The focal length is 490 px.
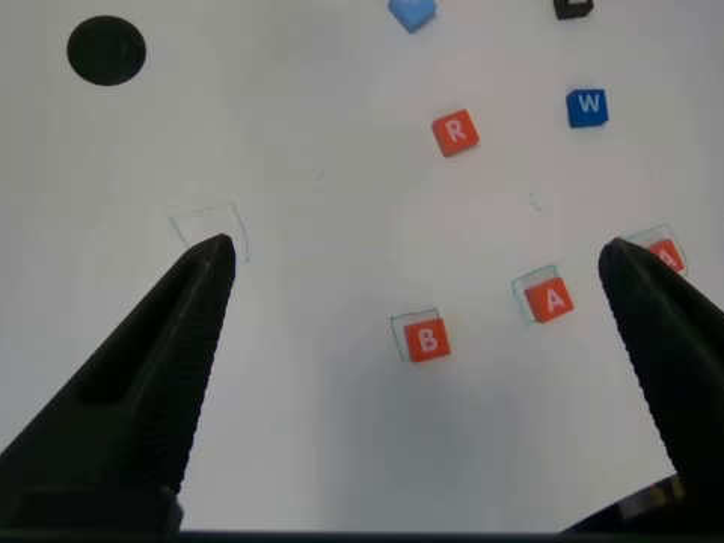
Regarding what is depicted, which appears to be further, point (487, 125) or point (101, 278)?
point (487, 125)

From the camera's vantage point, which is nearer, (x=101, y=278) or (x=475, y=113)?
(x=101, y=278)

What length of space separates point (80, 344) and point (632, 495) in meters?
0.460

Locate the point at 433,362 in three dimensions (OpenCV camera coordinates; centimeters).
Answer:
(5.9, 7.4, 39.4)

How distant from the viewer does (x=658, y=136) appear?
0.444 m

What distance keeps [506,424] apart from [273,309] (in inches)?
8.28

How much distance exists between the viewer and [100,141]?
0.381 m

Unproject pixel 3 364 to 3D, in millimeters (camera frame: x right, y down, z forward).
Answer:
(-259, 67, 357)

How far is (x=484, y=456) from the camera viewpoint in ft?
1.282

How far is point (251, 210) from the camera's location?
39.0 centimetres

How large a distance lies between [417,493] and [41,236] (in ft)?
1.141

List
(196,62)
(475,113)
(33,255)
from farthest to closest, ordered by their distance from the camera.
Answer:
(475,113) → (196,62) → (33,255)

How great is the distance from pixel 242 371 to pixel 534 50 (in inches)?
14.89

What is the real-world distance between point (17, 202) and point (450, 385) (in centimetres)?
36.1

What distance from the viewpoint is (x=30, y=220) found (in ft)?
1.212

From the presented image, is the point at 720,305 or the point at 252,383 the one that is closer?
the point at 252,383

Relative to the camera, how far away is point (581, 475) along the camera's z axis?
0.399m

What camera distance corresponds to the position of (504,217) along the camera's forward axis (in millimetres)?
416

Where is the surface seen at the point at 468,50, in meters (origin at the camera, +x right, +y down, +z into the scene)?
(0.095, -0.196, 0.428)

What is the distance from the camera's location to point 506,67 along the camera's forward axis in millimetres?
431

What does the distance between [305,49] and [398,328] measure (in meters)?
0.246

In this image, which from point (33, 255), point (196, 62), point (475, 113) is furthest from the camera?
point (475, 113)

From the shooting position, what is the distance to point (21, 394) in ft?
1.167
